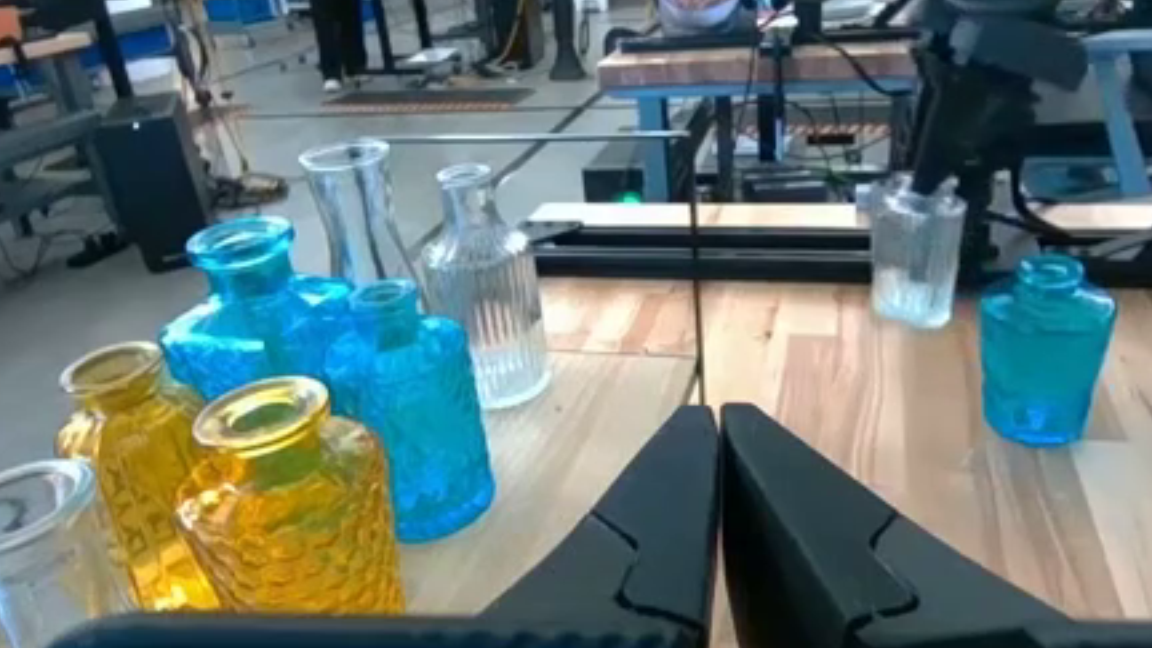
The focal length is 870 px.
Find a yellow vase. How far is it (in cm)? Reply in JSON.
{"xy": [281, 497], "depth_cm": 29.4}
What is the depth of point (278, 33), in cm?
522.2
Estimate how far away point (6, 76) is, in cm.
348.4
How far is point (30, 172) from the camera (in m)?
3.665
